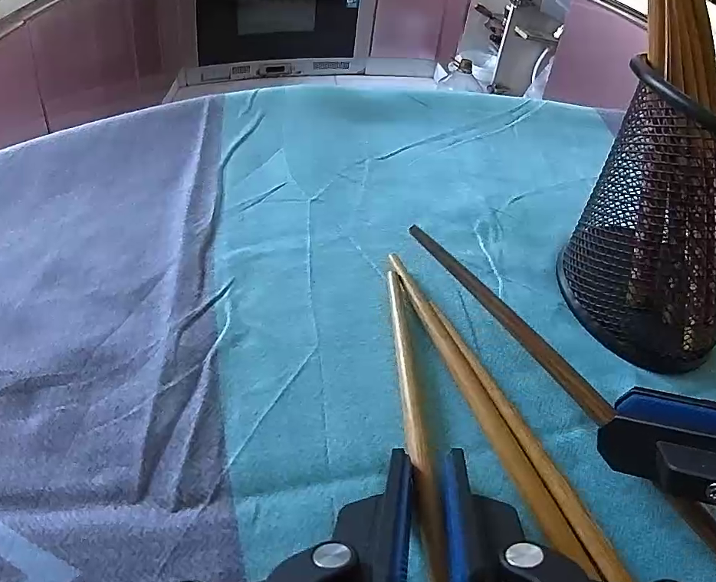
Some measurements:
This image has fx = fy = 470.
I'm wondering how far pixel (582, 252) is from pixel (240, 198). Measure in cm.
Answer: Around 14.4 centimetres
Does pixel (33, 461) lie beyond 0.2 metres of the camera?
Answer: No
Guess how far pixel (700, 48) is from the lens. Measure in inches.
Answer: Around 5.2 inches
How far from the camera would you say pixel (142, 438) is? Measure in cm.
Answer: Around 12.4 centimetres
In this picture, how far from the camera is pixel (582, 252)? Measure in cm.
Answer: Around 16.5 centimetres
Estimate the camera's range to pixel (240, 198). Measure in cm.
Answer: Around 20.3 centimetres
